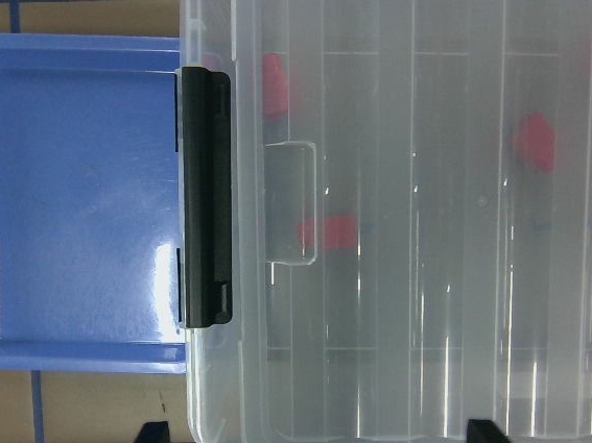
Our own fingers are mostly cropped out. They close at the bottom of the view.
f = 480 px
What lateral offset separates the latch at pixel <205, 199> from the gripper's fingertips? left: 6.6 cm
The latch at pixel <205, 199> is how far from the camera? 33.3 cm
As viewed from the wrist camera, by how much is the tray at pixel <63, 199> above or below the gripper's line? up: 7.6 cm
how much left or right till im lined up with the tray at pixel <63, 199> left: 24.2 cm
